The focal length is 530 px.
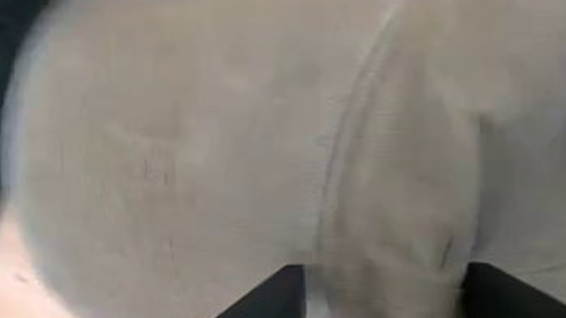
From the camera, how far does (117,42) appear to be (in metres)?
0.148

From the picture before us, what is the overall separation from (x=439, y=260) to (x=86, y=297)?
115 mm

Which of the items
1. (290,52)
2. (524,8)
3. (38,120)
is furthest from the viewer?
(38,120)

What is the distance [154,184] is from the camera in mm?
154

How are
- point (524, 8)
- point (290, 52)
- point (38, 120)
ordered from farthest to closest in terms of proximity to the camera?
point (38, 120) > point (290, 52) > point (524, 8)

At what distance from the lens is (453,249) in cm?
11.3

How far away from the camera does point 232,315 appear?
0.260 feet

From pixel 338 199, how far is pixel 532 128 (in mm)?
47

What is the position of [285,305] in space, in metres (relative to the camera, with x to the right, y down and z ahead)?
(0.000, 0.023, 0.082)

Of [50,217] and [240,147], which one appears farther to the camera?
[50,217]

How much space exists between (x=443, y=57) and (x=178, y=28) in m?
0.069

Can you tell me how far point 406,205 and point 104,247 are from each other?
9.7cm

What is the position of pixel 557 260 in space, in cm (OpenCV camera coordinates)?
(6.9, 2.6, 12.5)

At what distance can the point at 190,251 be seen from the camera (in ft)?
0.511

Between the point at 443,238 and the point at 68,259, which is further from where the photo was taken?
the point at 68,259

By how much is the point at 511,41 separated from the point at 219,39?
0.236 ft

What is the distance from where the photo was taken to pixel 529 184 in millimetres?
121

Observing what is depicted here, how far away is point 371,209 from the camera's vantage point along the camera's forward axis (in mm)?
119

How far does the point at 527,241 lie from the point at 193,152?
9.2 cm

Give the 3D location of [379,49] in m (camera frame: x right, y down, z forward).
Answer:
(0.022, -0.025, 0.120)

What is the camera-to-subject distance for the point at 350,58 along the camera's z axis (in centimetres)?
12.6

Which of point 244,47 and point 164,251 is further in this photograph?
point 164,251

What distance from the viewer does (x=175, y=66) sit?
0.474 ft
